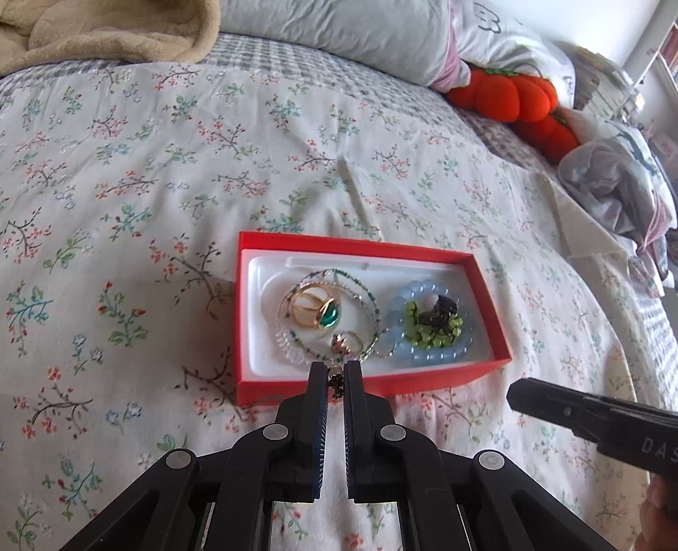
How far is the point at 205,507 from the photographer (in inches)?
2.37

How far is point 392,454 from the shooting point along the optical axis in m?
0.071

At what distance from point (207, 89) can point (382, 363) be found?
372 millimetres

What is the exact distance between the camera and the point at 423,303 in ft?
0.680

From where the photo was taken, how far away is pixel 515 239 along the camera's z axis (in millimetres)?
400

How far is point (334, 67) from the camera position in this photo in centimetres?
49.7

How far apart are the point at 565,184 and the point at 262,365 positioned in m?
0.760

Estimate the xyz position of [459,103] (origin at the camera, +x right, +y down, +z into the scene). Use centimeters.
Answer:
(31.6, -47.7, 66.7)

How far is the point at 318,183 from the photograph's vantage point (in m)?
0.322

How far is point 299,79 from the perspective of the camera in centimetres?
36.4

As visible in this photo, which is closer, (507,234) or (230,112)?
(230,112)

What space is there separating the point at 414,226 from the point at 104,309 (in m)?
0.291

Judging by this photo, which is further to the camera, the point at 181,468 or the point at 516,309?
the point at 516,309

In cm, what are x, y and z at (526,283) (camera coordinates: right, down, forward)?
(23.5, -0.2, 33.8)

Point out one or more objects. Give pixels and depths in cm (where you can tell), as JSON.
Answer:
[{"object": "small gold earring", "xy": [336, 383]}, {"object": "floral sheet", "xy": [126, 211], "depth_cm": 20.7}, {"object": "red box", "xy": [254, 305], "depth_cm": 17.6}, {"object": "green stone", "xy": [330, 316], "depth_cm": 17.7}, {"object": "blue bead bracelet", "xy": [428, 356]}, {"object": "small ring", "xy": [345, 344]}]

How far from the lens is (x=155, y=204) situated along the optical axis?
222 mm

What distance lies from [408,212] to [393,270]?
138 millimetres

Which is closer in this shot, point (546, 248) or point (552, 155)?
point (546, 248)
